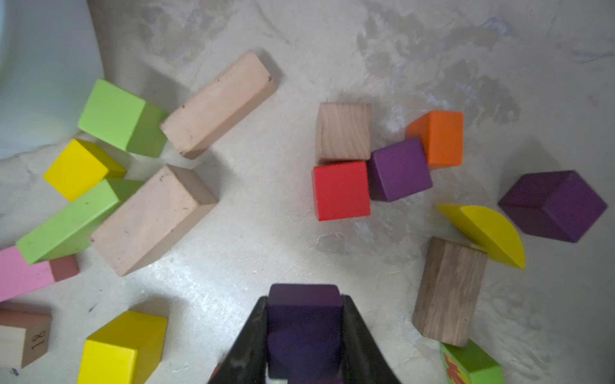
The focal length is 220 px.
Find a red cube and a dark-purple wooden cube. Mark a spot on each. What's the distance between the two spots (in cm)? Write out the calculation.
Red cube: at (338, 180), depth ≈ 12.4 cm
Dark-purple wooden cube: at (398, 170), depth ≈ 12.6 cm
Offset in the image plane ≈ 3.6 cm
Depth offset = 12.6 − 12.4 = 0.2 cm
Total distance = √(offset in the image plane² + depth offset²) = √(3.6² + 0.2²) = 3.6 cm
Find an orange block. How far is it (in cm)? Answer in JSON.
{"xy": [438, 127], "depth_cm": 12.6}
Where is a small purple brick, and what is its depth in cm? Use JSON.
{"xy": [304, 308], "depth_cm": 8.5}
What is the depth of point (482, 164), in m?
0.156
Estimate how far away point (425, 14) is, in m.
0.157
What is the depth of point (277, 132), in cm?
15.4
